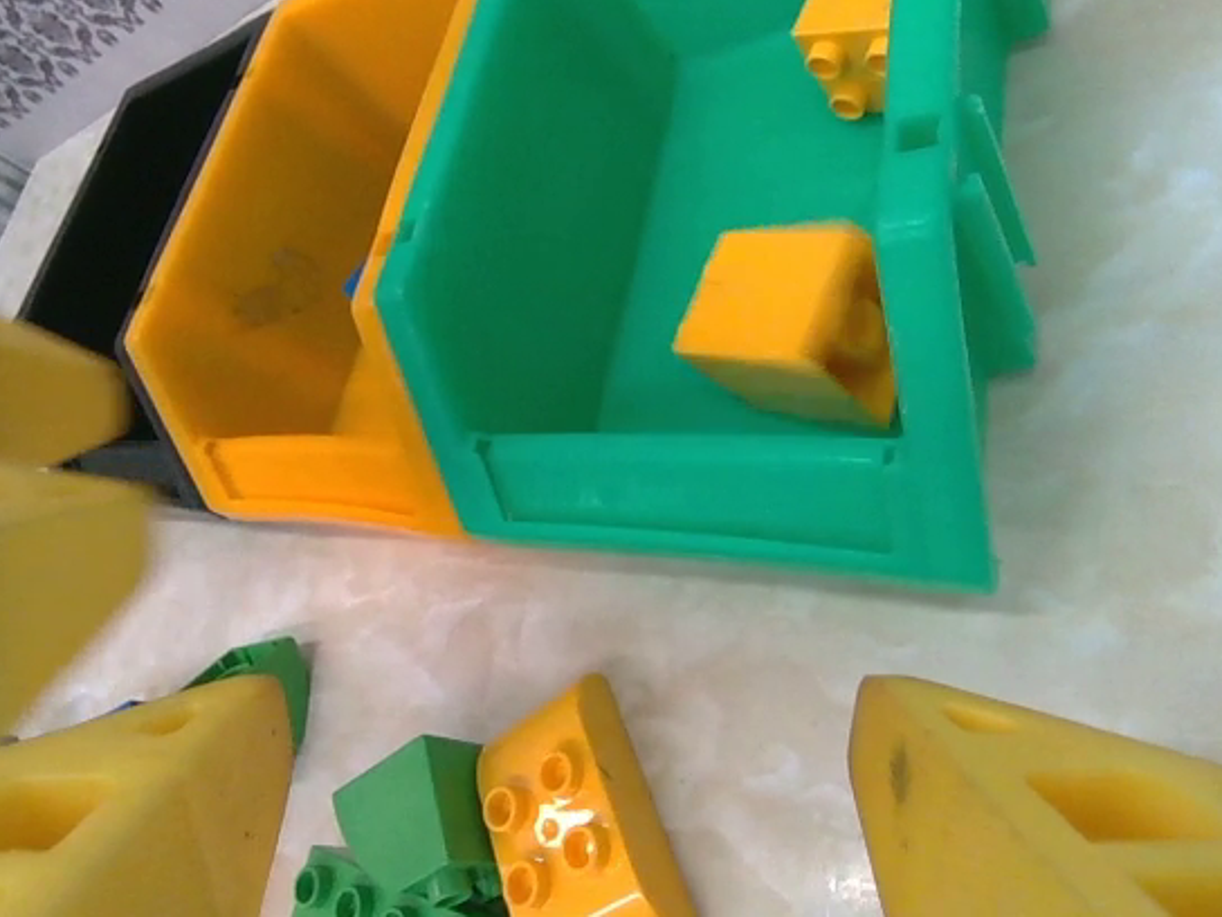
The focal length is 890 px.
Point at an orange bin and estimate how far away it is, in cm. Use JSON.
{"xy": [284, 405], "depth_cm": 30.8}
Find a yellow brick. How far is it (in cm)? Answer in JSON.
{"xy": [843, 28], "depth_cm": 20.9}
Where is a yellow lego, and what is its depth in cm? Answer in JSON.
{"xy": [578, 837], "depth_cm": 18.1}
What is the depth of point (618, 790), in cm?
18.9
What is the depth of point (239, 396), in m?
0.29
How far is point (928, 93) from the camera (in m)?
0.13
